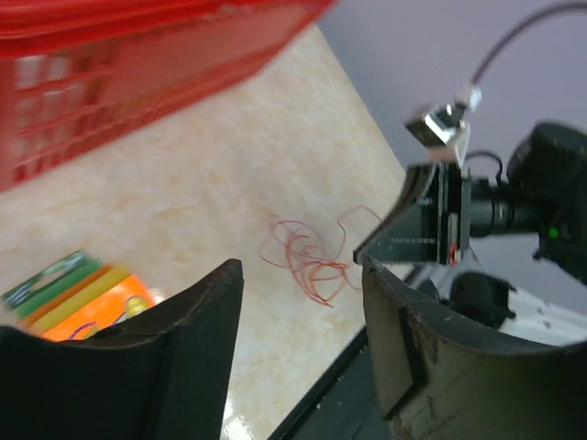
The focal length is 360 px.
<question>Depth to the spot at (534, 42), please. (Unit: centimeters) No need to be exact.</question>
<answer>59</answer>
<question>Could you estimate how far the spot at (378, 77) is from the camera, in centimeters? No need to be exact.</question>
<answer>77</answer>
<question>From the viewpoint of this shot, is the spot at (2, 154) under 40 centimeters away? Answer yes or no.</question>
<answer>Yes.</answer>
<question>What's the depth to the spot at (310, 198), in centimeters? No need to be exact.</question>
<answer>54</answer>
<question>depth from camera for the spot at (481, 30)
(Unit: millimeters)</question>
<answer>629</answer>
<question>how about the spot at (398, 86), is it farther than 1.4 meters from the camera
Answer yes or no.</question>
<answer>No.</answer>
